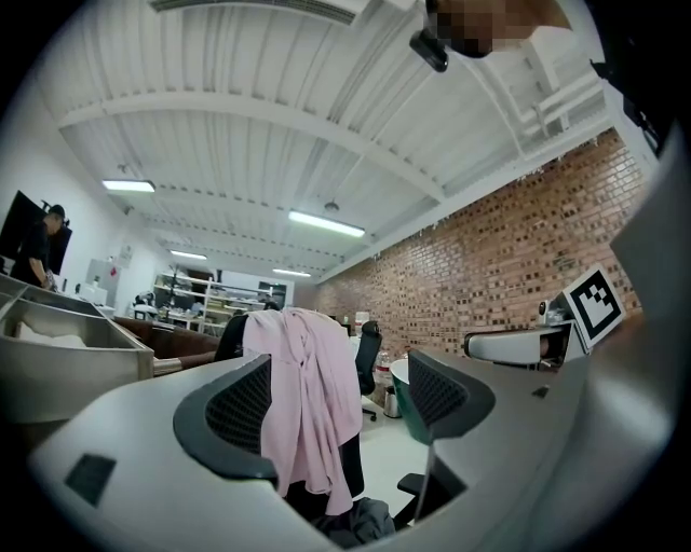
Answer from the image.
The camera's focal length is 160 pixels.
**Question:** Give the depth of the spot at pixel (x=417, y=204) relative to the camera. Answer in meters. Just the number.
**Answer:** 2.275

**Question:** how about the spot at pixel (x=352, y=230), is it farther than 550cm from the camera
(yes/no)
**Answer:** no

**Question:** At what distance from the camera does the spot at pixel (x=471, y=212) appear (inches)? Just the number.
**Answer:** 60.1

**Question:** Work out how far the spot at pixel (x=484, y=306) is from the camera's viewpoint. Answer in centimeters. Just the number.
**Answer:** 128.3

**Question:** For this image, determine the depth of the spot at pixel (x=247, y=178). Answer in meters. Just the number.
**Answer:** 1.912

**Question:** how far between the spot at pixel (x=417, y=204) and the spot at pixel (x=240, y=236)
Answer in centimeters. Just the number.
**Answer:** 389.1

